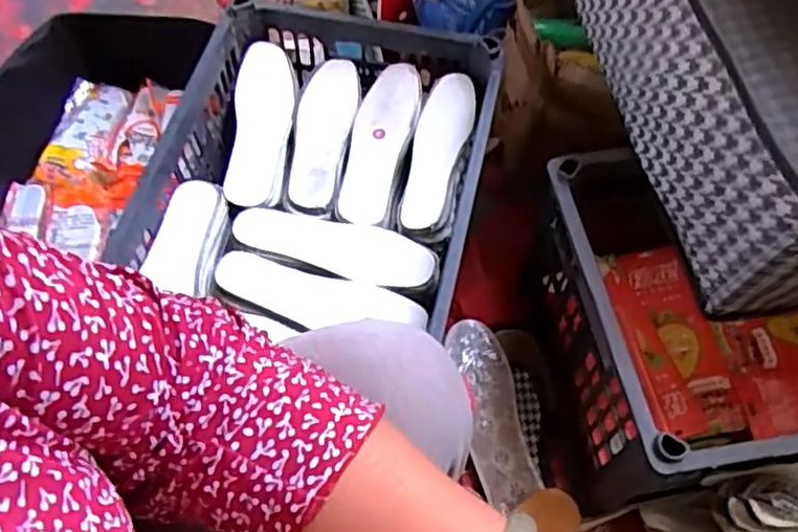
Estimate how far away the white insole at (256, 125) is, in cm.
82.7
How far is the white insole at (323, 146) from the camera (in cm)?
81.8
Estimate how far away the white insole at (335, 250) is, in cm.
74.4
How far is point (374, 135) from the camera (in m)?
0.791
